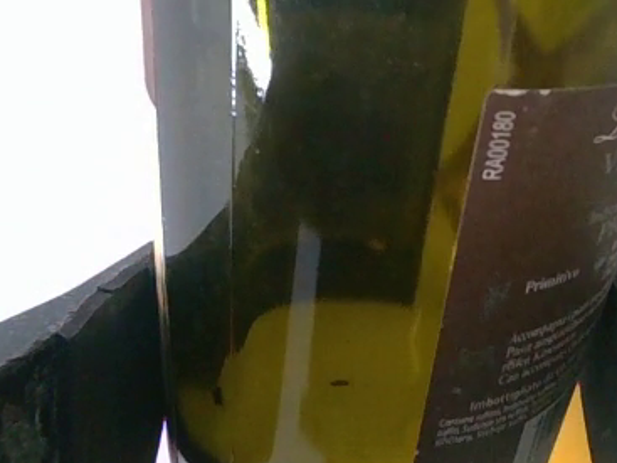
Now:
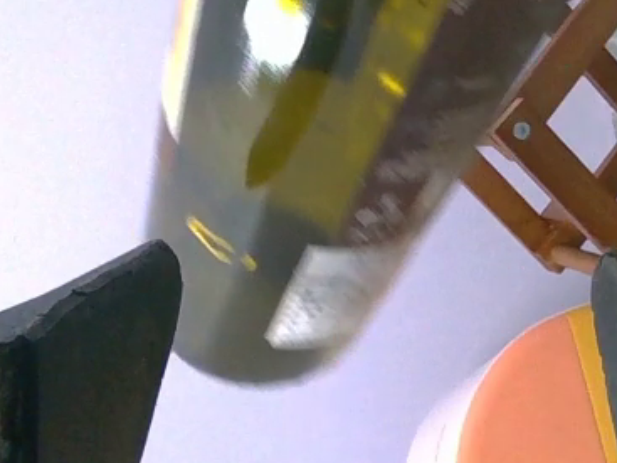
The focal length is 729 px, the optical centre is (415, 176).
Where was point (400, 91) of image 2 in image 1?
moved
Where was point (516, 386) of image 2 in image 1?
hidden
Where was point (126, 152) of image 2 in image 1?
[94, 133]
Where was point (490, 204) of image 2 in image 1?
hidden
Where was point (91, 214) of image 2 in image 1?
[42, 186]
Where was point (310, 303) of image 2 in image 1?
moved
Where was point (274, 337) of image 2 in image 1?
moved
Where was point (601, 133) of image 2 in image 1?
hidden
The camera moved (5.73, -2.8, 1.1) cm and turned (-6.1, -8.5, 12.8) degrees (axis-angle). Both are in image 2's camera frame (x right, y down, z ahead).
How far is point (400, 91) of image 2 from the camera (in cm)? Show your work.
In image 1: it moved, so can't triangulate
Depth ≈ 13.4 cm
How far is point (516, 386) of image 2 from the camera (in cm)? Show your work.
In image 1: hidden, so can't triangulate
Depth ≈ 37.0 cm
